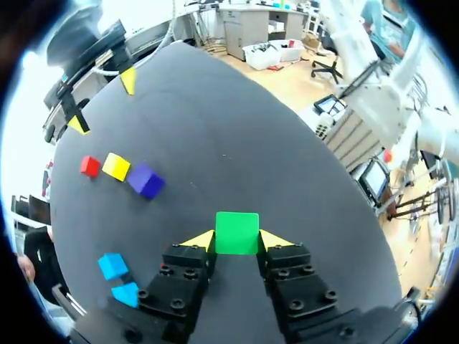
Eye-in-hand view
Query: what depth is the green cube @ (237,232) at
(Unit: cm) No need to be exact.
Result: 10
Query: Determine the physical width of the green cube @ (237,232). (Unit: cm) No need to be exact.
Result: 3
